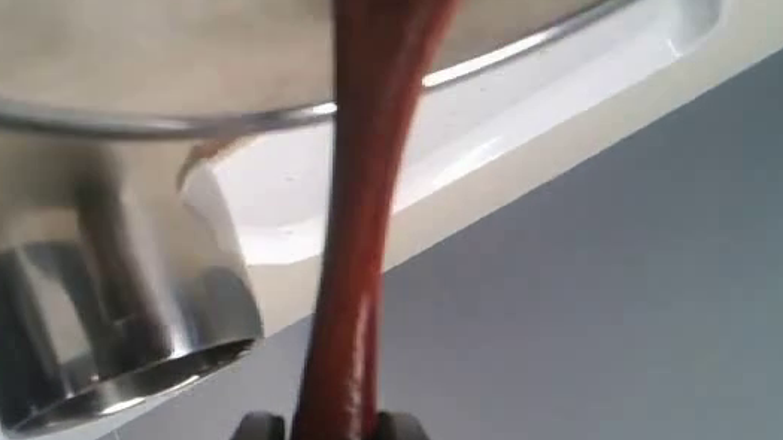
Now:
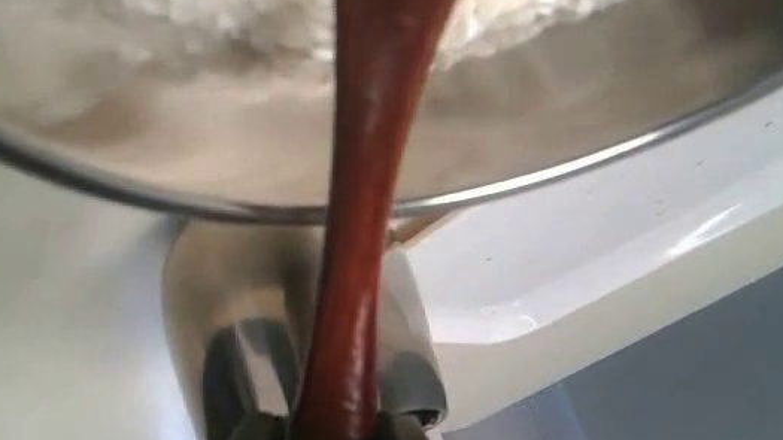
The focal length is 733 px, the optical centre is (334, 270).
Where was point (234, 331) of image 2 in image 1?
[16, 256]
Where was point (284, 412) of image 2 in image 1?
[81, 346]
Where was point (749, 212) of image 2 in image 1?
[518, 138]
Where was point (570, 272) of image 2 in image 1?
hidden
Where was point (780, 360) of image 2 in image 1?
[528, 271]
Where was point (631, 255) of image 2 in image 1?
[417, 177]
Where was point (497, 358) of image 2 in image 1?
[289, 277]
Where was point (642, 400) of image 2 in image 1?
[413, 311]
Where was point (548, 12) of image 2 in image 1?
out of view
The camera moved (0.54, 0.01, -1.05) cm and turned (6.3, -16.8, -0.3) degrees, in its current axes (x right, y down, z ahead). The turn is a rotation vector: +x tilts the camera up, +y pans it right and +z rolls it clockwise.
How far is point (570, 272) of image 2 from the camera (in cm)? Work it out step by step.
Match in image 1: hidden, so can't triangulate
Estimated depth ≈ 37.6 cm
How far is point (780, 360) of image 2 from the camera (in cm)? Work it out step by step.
Match in image 1: (528, 271)
Lens distortion: small
Without the rotation = (528, 271) rotated by (-6.3, 16.8, 0.3) degrees = (788, 360)
Shift in x = 788 - 780 = 8 px, too small to triangulate
Estimated depth ≈ 75.2 cm
